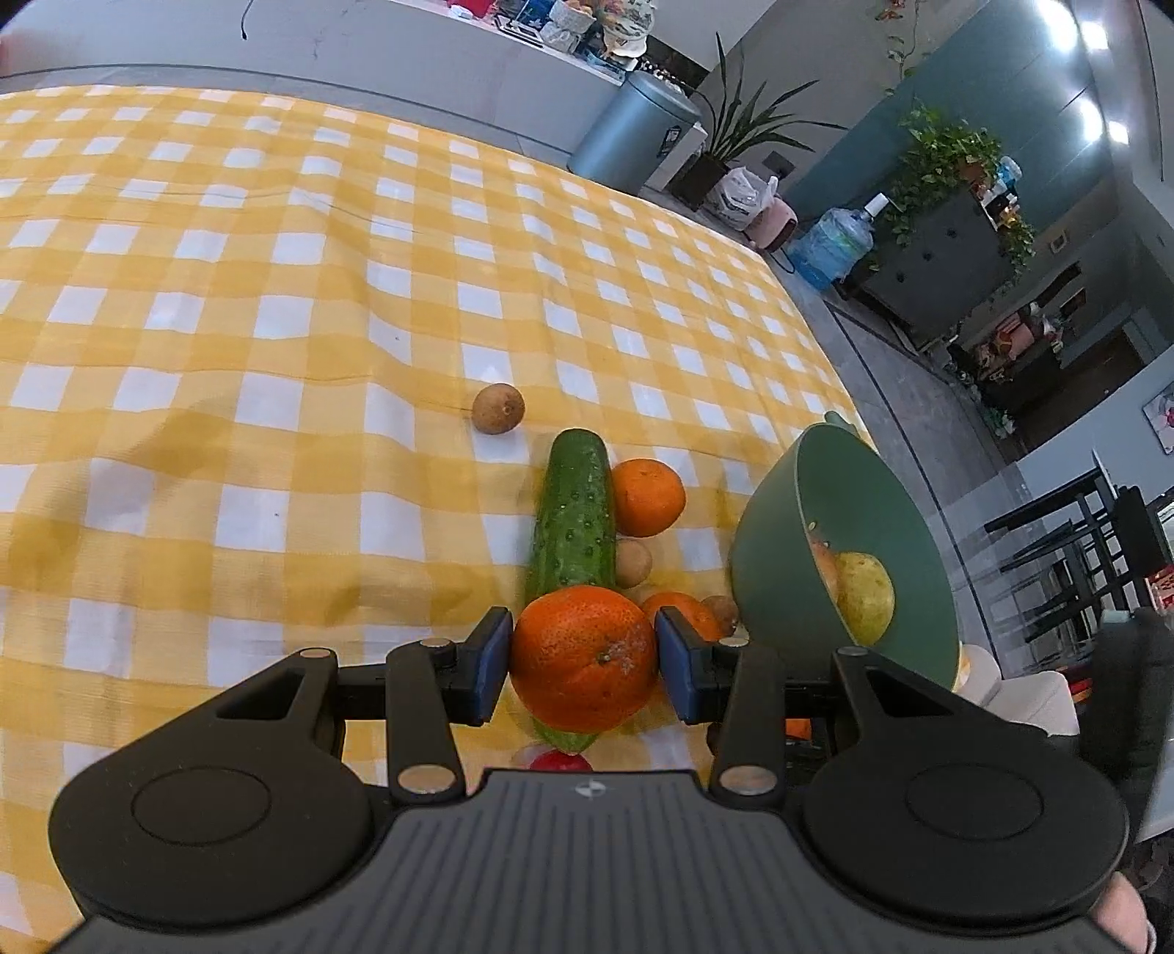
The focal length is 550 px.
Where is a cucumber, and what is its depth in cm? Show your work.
Position in the image: (572, 514)
Opposite edges: (535, 516), (615, 516)
Apparent size = 615 - 535 = 80 px
True size ≈ 3.7 cm
Distance from the camera = focal length × true size / apparent size = 550 × 3.7 / 80 = 25.4 cm
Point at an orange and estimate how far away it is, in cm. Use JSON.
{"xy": [585, 666], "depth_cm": 12.8}
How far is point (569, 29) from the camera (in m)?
1.27
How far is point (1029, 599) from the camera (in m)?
2.35
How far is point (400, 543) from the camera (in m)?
0.22
